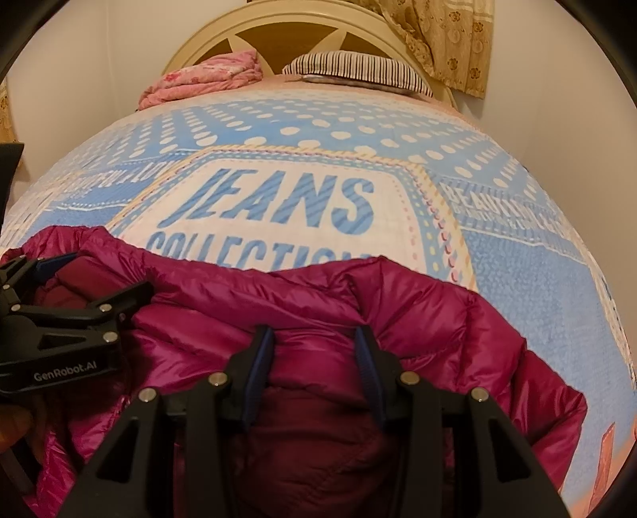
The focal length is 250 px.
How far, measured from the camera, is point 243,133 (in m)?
0.313

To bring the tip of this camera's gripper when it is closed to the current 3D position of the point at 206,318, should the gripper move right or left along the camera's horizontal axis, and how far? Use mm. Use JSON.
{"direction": "left", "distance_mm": 56}

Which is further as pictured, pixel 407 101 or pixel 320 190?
pixel 407 101

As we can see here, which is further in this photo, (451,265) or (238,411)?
(451,265)

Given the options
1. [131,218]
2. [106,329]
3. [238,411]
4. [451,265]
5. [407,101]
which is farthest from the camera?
[407,101]

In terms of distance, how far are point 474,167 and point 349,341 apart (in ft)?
1.161

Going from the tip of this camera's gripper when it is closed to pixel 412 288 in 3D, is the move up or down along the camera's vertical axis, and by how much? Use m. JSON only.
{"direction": "up", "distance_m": 0.027}

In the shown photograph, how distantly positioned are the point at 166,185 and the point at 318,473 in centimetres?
27.6

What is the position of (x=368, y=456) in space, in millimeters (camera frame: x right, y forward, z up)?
(23, 73, -73)

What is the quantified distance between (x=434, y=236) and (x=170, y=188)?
9.94 inches

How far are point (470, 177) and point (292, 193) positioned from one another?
9.77 inches

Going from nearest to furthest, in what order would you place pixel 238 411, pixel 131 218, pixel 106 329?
pixel 238 411
pixel 106 329
pixel 131 218

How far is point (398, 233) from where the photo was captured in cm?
17.3

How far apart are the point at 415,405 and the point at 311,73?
1133 millimetres

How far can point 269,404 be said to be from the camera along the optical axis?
92mm

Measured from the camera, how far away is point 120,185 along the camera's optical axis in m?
0.229

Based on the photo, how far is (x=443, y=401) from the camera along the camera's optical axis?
0.213ft

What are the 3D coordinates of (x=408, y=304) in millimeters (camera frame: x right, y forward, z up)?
(48, 112, -17)

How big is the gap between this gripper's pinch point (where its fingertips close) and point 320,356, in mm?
22

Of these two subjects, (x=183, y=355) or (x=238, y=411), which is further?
(x=183, y=355)

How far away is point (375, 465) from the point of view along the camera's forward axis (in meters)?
0.071

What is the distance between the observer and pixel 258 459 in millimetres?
74

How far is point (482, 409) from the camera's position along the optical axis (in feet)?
0.175

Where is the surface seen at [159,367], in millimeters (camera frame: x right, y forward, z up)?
(-76, 97, -49)

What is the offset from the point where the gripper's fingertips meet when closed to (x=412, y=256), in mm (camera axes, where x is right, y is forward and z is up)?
(69, 29, 46)

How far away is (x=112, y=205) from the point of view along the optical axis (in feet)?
0.654

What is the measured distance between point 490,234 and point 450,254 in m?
0.069
